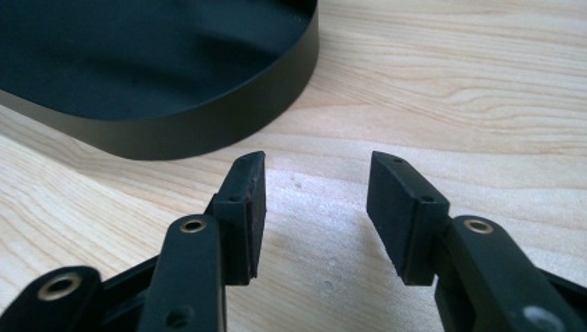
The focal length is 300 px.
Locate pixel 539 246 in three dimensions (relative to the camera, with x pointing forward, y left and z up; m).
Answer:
(0.106, -0.087, -0.029)

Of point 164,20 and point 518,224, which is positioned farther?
point 164,20

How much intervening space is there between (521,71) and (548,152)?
49 mm

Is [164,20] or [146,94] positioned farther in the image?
[164,20]

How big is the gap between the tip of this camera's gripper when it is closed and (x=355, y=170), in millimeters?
24

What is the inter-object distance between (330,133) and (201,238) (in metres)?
0.090

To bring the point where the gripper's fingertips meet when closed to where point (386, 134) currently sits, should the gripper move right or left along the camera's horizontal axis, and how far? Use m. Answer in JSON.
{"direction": "right", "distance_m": 0.034}

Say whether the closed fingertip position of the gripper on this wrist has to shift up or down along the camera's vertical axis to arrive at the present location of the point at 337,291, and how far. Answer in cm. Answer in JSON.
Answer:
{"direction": "down", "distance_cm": 3.7}

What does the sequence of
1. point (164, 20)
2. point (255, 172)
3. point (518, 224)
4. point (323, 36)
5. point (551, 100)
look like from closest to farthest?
point (255, 172)
point (518, 224)
point (551, 100)
point (323, 36)
point (164, 20)

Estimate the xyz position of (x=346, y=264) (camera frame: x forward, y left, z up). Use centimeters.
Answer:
(10.9, -1.9, -3.6)

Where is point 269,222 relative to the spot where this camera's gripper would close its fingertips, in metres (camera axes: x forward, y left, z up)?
(0.008, 0.018, -0.016)

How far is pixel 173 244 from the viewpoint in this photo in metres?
0.062

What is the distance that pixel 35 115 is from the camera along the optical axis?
150mm

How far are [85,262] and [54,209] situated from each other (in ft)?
0.109

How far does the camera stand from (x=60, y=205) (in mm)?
133

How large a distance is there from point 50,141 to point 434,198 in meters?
0.180

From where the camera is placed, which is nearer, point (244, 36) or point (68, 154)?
point (68, 154)

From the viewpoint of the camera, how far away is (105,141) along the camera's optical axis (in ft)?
0.438

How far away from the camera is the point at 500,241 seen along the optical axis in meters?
0.061

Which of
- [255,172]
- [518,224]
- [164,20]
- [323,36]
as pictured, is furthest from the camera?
[164,20]

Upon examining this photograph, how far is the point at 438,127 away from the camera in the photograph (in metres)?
0.136

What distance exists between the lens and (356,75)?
158 mm

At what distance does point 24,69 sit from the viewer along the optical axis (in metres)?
0.187

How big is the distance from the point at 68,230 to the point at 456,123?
176 mm

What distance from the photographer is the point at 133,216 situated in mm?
127

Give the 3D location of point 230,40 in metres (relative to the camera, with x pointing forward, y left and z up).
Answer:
(0.182, 0.038, 0.076)

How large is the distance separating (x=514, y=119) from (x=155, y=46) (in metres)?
0.200
